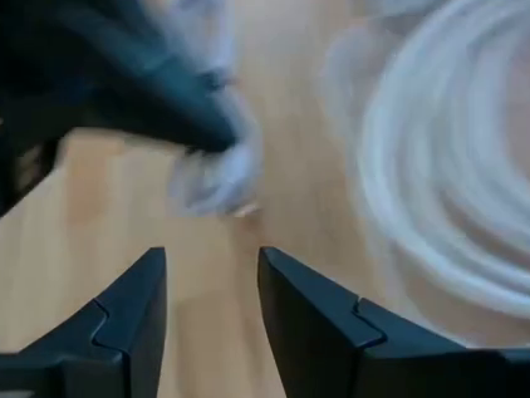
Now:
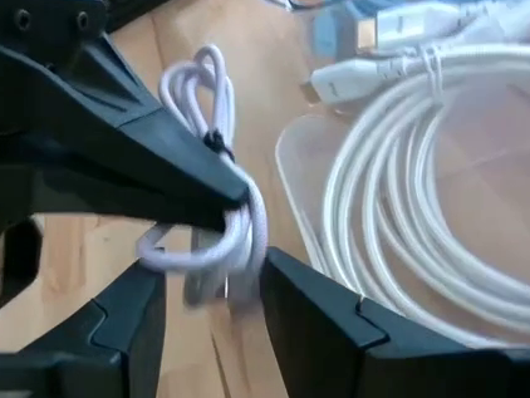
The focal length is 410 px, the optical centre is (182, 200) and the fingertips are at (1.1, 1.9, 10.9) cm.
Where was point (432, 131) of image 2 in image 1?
[509, 46]
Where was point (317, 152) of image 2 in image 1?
[362, 77]
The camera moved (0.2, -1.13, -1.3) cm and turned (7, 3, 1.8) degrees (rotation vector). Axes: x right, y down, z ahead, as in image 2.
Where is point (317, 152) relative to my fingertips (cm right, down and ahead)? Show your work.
Same point in image 1: (362, 77)
Lens distortion: small
With the camera's turn undone = (362, 77) rotated by (-7, -3, -1.8) degrees = (329, 127)
Parallax in y = 127 - 152 = -25 px
Pixels from centre = 127 - 200 = -73 px
Depth = (focal length * move down - pixels from centre * move ahead) / parallax = (410 * (-1.13) - (-73) * (-1.3)) / (-25) = (-463.3 - 94.9) / (-25) = -558.2 / (-25) = 22.3 cm
Right of the camera = (x - centre x) * depth / focal length = (317 - 182) * 22.3 / 410 = 7.3 cm
Down from the camera = (y - centre y) * depth / focal length = (152 - 200) * 22.3 / 410 = -2.6 cm
From the fingertips = (right, down, depth) - fingertips = (7.3, -2.6, 22.3) - (1.1, 1.9, 10.9) = (6.2, -4.5, 11.4) cm
Between the fingers? no
